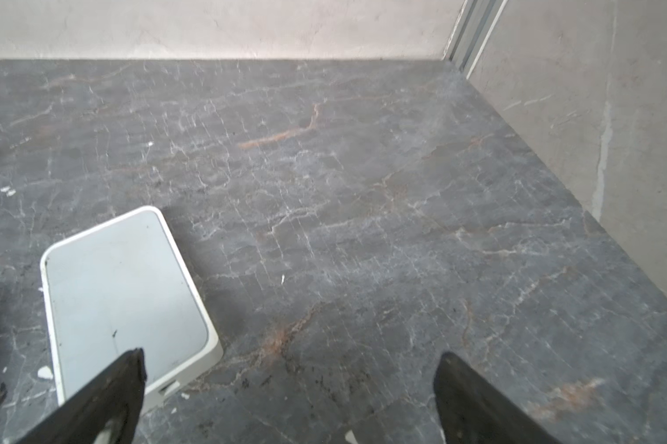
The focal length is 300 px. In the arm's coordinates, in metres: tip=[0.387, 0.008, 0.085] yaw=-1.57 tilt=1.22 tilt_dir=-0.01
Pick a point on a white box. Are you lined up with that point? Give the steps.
White box: at (124, 292)
Where the gripper would land if it went straight down: (280, 413)
Error right in the image ≈ -0.088 m
Error up in the image ≈ 0.049 m
Image right, in the arm's axes = (cos(yaw), sin(yaw)) = (cos(-1.57), sin(-1.57)) = (0.001, -1.000)
Image up, in the arm's axes = (-sin(yaw), cos(yaw)) = (1.000, 0.001)
Move = error right × image right + error up × image up = -0.088 × (0.001, -1.000) + 0.049 × (1.000, 0.001) = (0.049, 0.088) m
Target = tip + move = (0.387, 0.008) + (0.049, 0.088) = (0.436, 0.096) m
Length of the move = √(0.049² + 0.088²) = 0.101 m
Lined up (within 0.02 m)? 0.101 ≥ 0.02, so no
